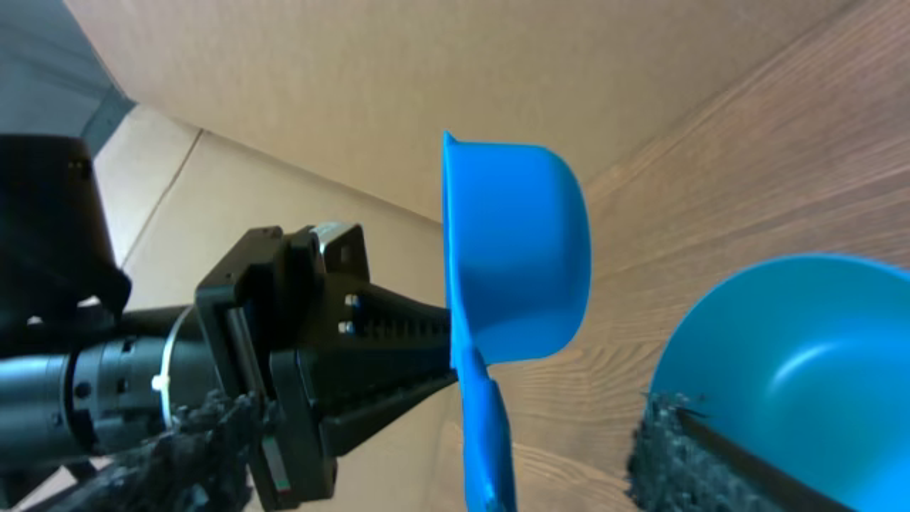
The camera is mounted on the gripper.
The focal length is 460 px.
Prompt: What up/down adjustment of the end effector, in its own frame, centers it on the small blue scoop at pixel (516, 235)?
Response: Move 1.8 centimetres up.

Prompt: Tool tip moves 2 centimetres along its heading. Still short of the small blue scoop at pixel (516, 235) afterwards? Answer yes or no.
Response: Yes.

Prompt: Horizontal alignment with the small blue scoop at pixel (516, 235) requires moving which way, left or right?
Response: Right, I think.

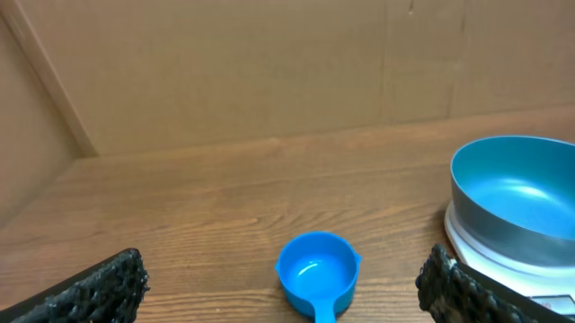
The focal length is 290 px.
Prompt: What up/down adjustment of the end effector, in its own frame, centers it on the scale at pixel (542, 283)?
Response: Move 16.5 centimetres down.

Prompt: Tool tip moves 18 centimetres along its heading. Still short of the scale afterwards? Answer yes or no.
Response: No.

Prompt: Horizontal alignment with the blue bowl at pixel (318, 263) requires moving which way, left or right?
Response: Right, I think.

